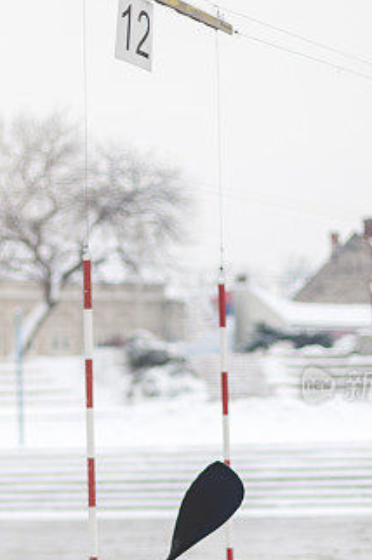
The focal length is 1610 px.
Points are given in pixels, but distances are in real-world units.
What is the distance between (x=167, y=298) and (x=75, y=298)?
371 cm

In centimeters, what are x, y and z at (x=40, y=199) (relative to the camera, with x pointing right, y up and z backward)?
(-441, 246, -4892)

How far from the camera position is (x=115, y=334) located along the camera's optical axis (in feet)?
189

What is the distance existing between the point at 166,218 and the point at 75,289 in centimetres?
640

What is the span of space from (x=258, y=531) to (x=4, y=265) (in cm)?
3148

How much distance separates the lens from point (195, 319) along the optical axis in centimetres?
5585

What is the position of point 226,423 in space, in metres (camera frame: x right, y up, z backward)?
(0.23, -0.80, -8.95)

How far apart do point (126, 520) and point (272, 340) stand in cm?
2329

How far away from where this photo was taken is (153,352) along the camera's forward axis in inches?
1571

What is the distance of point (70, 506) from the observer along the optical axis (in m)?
22.1

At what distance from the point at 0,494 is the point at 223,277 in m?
14.1

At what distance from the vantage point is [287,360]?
3754 cm

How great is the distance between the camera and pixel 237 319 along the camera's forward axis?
54760 millimetres

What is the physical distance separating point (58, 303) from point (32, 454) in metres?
28.6

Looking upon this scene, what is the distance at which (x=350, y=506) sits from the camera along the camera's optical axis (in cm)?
2086

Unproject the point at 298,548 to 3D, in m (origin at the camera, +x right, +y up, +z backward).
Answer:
(1.09, -2.61, -15.55)

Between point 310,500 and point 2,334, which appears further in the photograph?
point 2,334

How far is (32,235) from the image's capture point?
160 feet

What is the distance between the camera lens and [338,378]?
3409 cm
